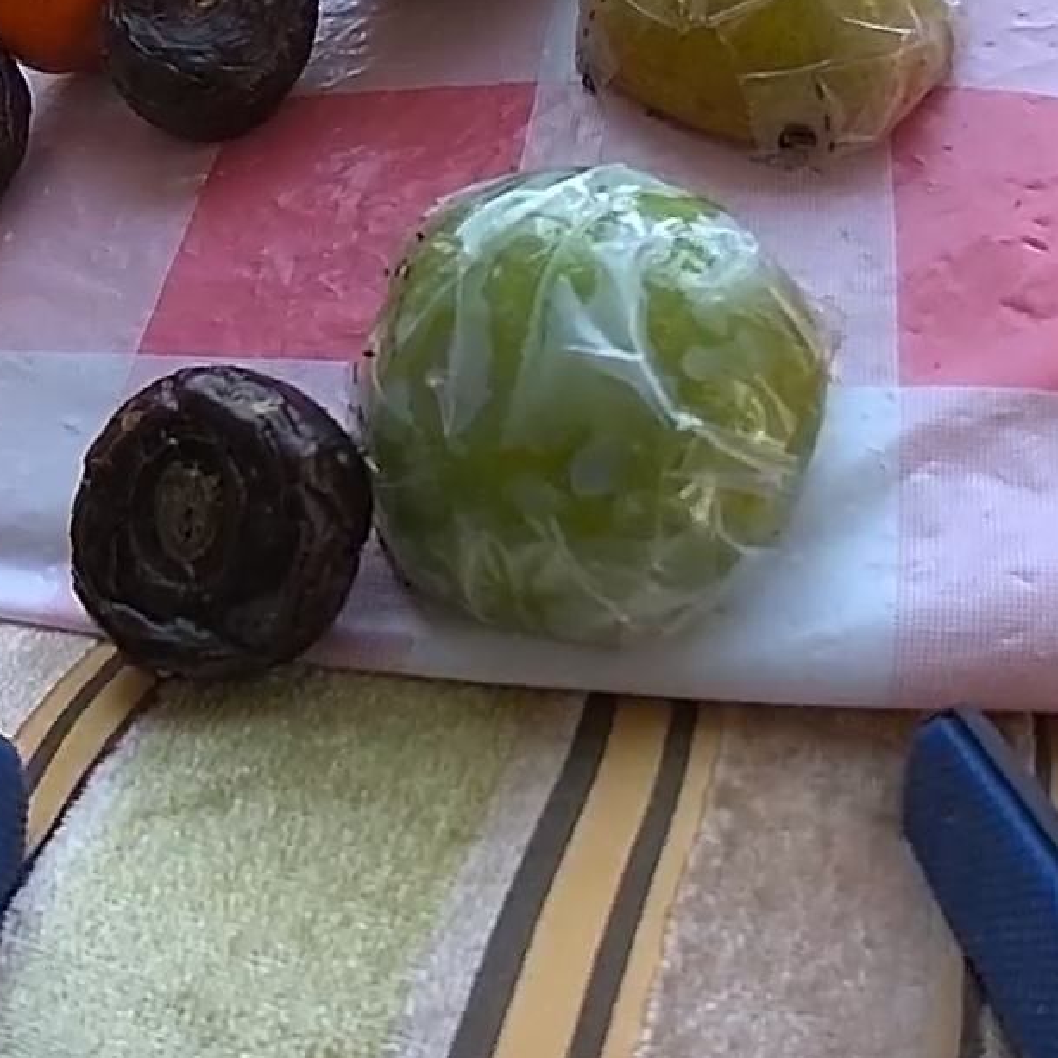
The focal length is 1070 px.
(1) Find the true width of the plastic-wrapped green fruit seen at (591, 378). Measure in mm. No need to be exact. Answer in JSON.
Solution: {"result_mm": 50}
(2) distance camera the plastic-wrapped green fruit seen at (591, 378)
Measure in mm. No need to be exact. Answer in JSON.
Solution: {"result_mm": 104}
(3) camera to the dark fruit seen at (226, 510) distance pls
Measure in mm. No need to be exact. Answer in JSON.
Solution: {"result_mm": 118}
